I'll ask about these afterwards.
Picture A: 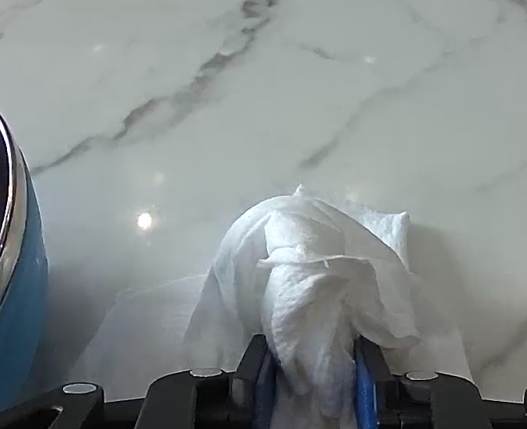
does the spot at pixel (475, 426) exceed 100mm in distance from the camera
No
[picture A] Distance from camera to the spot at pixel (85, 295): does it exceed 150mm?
Yes
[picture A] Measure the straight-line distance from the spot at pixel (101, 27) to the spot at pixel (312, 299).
That's roughly 248mm.
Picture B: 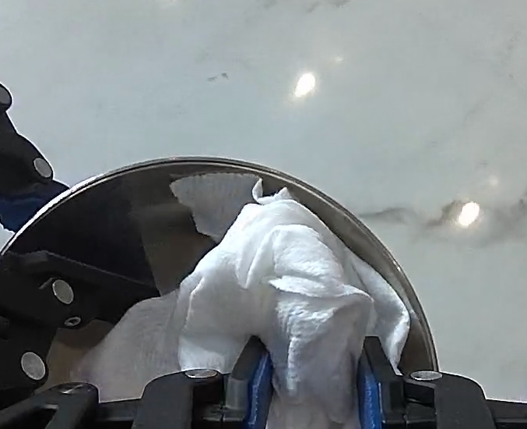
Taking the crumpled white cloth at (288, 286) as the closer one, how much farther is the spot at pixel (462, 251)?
Roughly 121mm farther from the camera.
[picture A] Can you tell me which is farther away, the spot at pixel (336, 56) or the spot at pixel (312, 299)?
The spot at pixel (336, 56), I'd say.
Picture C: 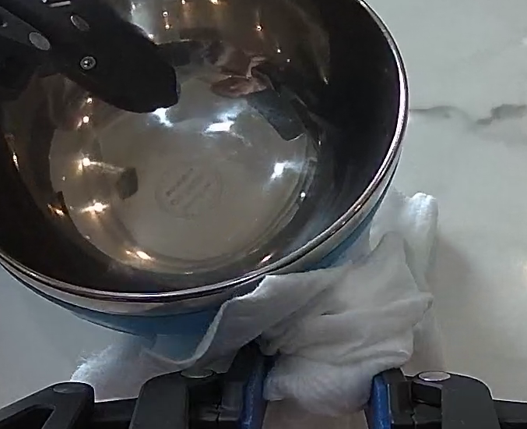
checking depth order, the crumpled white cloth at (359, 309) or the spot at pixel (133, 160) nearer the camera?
The nearer one is the crumpled white cloth at (359, 309).
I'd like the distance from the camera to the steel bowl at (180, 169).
168mm, roughly.
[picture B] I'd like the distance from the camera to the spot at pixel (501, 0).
316mm from the camera.
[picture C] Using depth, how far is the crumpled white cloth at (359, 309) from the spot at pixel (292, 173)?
Close to 53mm.
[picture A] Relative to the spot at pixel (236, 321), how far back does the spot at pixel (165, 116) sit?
Approximately 121mm.
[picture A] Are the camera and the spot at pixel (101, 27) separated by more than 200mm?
Yes
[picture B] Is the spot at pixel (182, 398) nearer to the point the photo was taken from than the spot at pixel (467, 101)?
Yes
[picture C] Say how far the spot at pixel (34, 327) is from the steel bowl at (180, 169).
Roughly 83mm.
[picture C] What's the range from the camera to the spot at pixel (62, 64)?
The camera is 165mm from the spot at pixel (62, 64).
